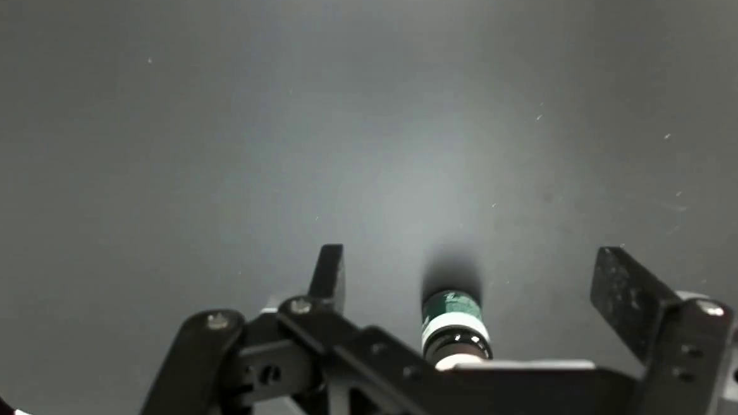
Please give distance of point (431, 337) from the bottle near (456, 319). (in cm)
2.9 centimetres.

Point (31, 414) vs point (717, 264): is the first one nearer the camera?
No.

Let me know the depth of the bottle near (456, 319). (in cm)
43.4 centimetres.

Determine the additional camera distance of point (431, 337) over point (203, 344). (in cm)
33.1 centimetres.

